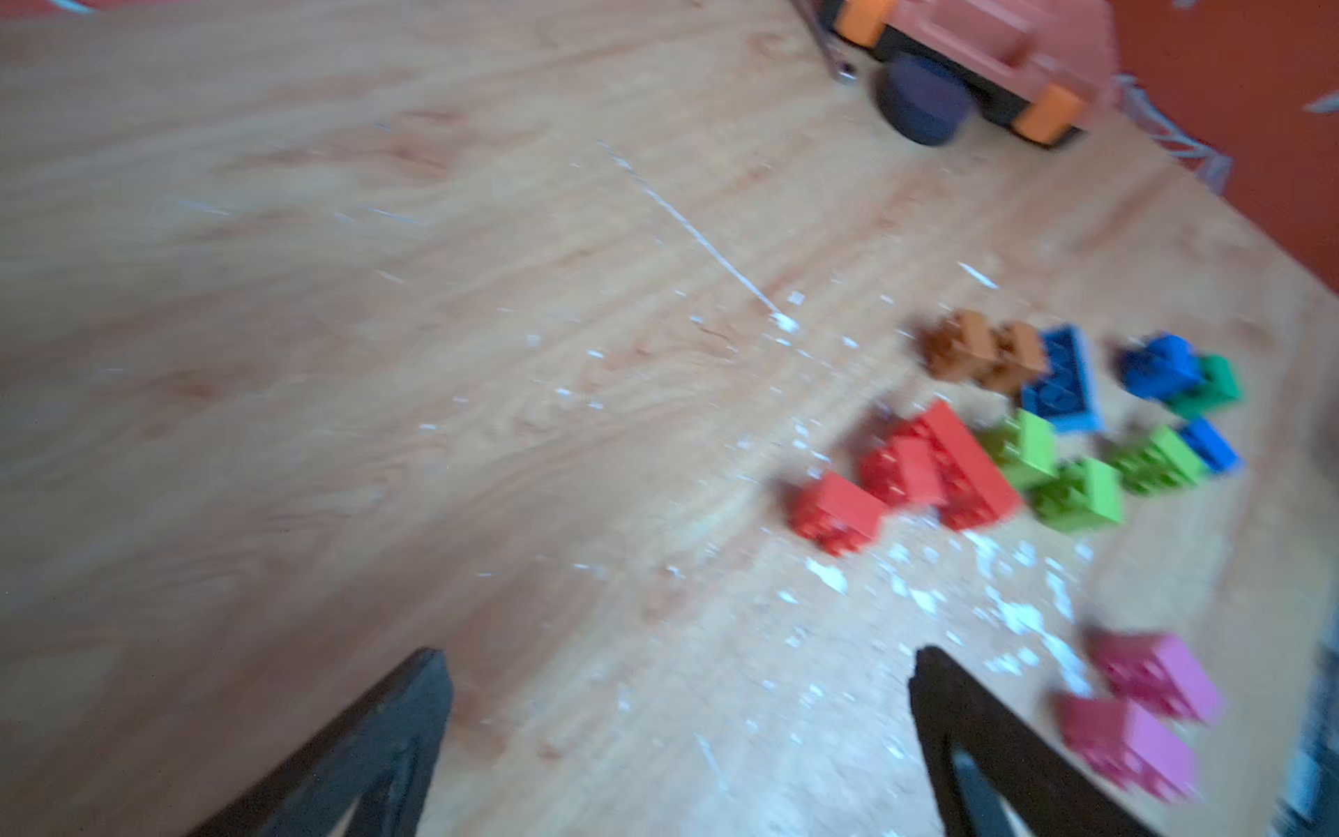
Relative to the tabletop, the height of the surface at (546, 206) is 0.0 centimetres.
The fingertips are 11.8 centimetres off the tabletop.
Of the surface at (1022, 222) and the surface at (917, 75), the surface at (1022, 222) is lower.
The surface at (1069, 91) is 4.5 centimetres above the tabletop.
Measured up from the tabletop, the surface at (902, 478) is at 2.9 centimetres.
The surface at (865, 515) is 3.0 centimetres above the tabletop.
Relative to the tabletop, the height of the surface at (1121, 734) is 2.6 centimetres.
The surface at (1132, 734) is 2.9 centimetres above the tabletop.
